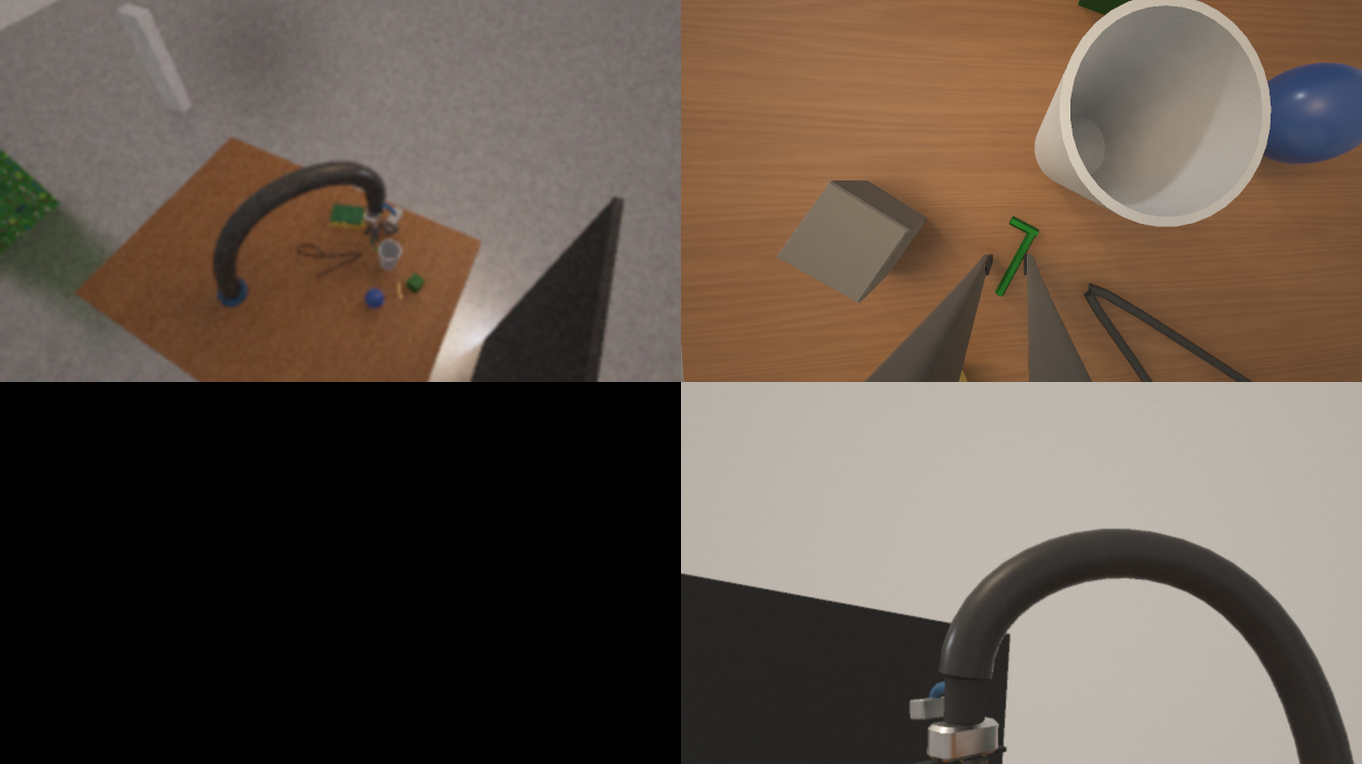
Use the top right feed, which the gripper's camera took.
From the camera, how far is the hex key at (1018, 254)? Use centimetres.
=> 16.4
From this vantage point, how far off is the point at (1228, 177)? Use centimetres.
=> 8.7
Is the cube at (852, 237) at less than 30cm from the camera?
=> yes
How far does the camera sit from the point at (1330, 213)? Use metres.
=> 0.199
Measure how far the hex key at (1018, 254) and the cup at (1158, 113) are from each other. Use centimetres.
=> 10.6
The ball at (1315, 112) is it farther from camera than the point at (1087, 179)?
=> yes
